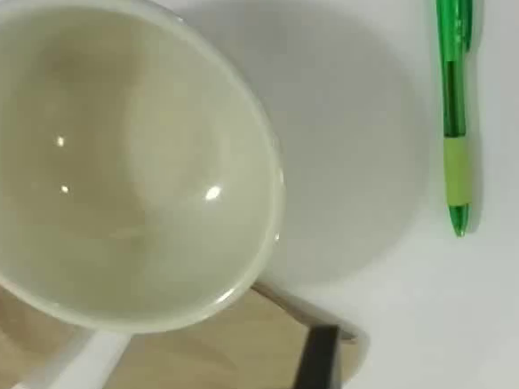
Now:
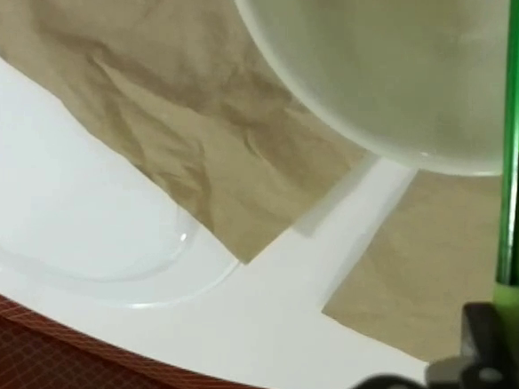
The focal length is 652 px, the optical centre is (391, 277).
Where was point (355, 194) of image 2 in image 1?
[81, 358]
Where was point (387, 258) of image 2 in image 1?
out of view
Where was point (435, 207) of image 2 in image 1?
[147, 367]
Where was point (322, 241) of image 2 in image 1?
out of view
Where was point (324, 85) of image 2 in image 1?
[15, 266]
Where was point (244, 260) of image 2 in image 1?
out of view
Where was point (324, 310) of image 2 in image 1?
out of view
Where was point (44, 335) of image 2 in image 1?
out of view
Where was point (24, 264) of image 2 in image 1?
out of view
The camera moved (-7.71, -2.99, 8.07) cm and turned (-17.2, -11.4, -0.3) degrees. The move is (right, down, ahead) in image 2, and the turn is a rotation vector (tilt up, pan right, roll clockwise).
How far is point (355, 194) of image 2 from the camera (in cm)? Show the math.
In image 1: (81, 358)
Lens distortion: small
Corrected for the turn = (81, 358) rotated by (17.2, 11.4, 0.3) degrees = (227, 160)
Shift in x = 227 - 355 = -128 px
Pixels from centre = 227 - 391 = -164 px
Depth = (focal length * move right - pixels from centre * move ahead) / shift = (652 * (-7.71) - (-164) * 8.07) / (-128) = (-5026.92 - (-1323.48)) / (-128) = -3703.44 / (-128) = 28.9 cm
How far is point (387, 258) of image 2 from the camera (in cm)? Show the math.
In image 1: out of view, so can't triangulate
Depth by eye ≈ 30.5 cm
